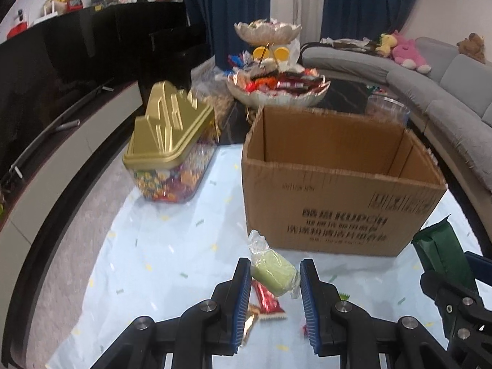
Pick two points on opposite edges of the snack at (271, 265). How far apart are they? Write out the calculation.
Real span ≈ 1.8 cm
Edge pixels: (257, 281), (281, 256)
Span in the image = √((281 - 257)² + (281 - 256)²) = 35 px
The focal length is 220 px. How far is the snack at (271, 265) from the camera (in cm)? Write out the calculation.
Depth = focal length × real span / span in the image = 220 × 1.8 / 35 = 11.3 cm
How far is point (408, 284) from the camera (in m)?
0.27
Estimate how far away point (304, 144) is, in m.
0.34
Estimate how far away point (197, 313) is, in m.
0.07
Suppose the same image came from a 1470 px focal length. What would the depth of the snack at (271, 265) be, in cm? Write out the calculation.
Depth = focal length × real span / span in the image = 1470 × 1.8 / 35 = 75.6 cm
